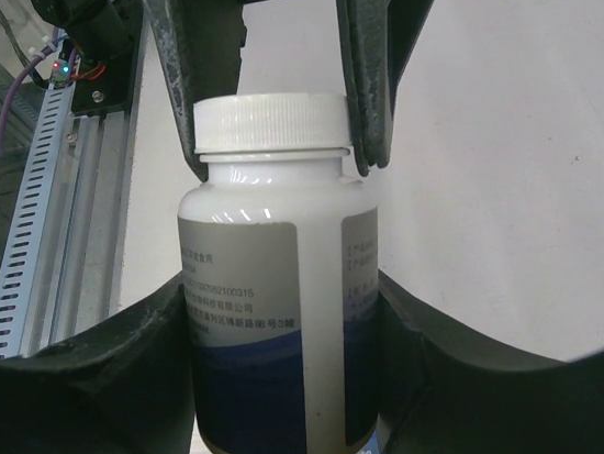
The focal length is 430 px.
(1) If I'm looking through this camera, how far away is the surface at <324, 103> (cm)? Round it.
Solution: 9 centimeters.
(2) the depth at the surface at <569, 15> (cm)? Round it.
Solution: 45 centimeters.
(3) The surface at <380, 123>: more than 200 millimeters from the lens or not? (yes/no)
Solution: No.
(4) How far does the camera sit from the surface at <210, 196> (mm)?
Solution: 94 millimeters.
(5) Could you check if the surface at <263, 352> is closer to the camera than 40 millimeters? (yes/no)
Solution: No.
